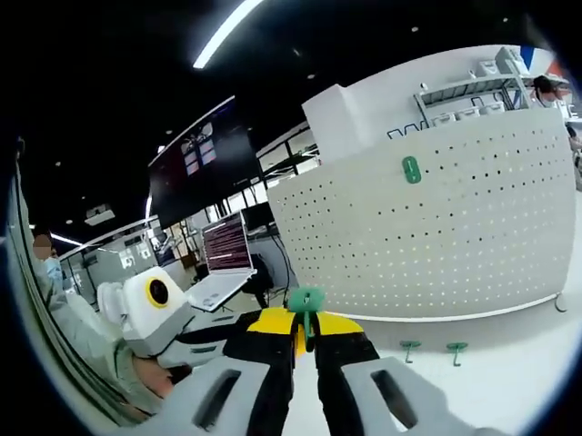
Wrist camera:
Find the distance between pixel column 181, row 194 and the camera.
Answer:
roughly 68.9 centimeters
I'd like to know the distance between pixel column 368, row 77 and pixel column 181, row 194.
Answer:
roughly 294.0 centimeters
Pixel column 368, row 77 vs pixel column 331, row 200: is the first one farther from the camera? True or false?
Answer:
true
